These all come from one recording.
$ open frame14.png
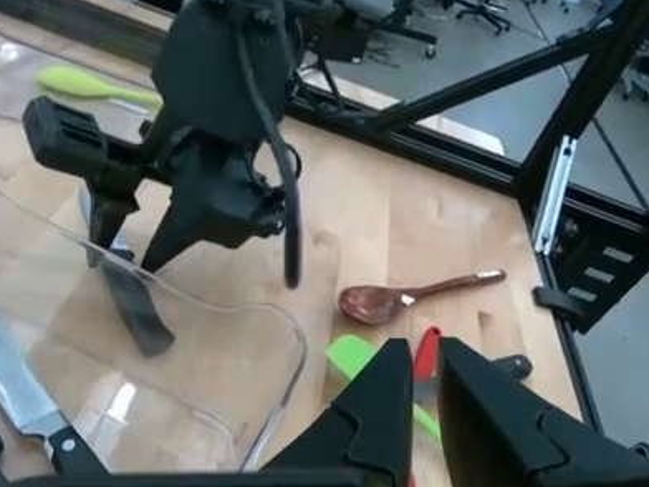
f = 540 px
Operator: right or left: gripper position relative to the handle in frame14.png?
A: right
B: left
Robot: A: right
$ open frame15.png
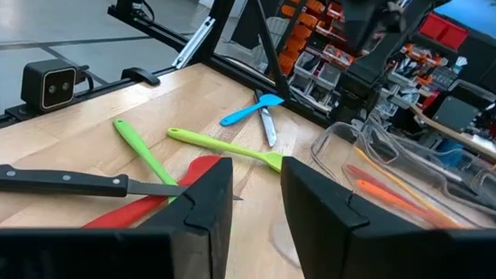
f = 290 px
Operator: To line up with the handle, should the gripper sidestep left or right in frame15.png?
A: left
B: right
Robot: A: left
